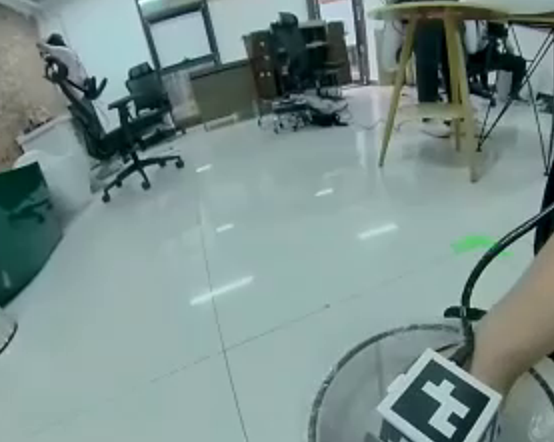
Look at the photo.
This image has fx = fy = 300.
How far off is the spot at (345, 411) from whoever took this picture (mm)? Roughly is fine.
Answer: ~252 millimetres.
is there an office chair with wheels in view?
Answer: Yes, there is.
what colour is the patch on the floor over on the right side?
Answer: Bright green
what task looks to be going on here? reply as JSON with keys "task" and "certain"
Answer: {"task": "someone reaching toward or handling a round container near the floor", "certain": false}
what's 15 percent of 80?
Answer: 15 percent of 80 is 12.
